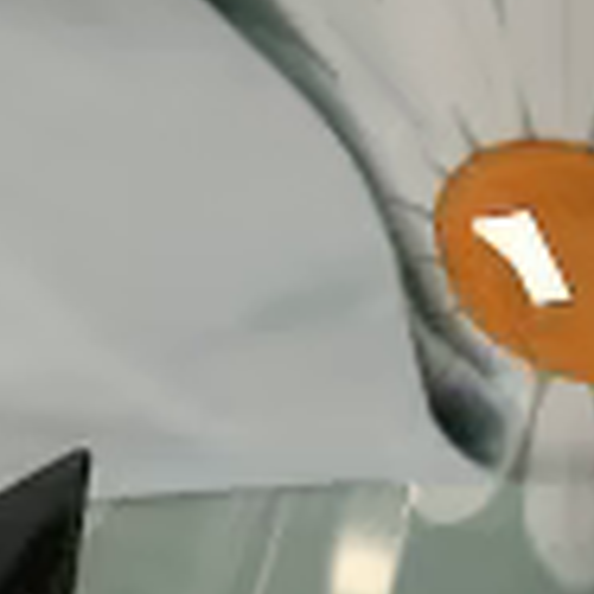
Input: Where along the depth axis is the spot at 150,99, counting from the camera?
Output: approx. 0.208 m
Input: What's the range from the camera to the spot at 207,507?
Output: approx. 0.271 m
Input: Distance of the spot at 558,456 from the lens?
Output: approx. 0.214 m
